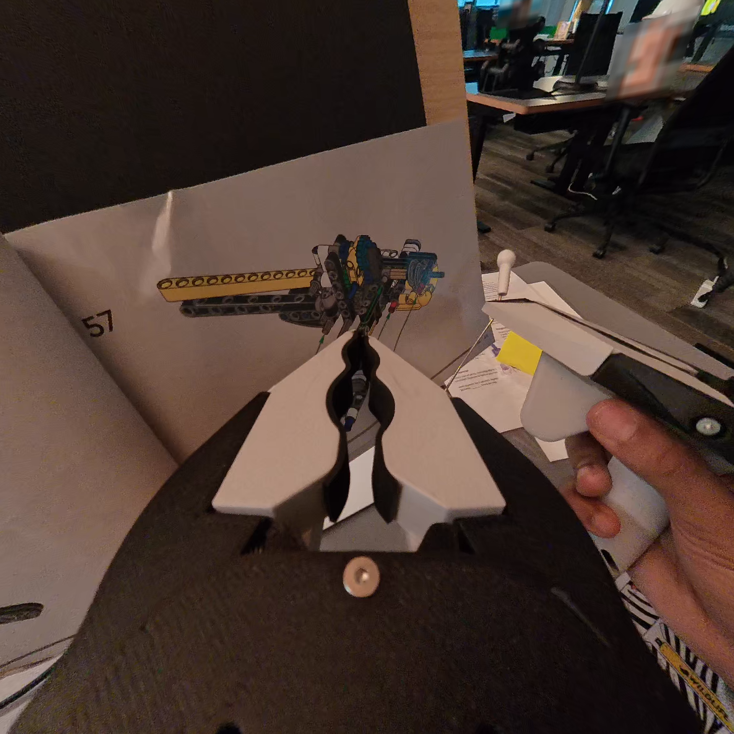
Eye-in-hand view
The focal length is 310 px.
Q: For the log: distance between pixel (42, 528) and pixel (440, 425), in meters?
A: 0.123
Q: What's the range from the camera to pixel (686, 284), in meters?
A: 1.724
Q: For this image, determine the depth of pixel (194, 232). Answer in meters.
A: 0.100
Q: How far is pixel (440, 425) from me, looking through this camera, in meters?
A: 0.085
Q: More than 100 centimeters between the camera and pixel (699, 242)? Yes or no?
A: Yes.
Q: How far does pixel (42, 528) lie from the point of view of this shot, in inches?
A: 3.7
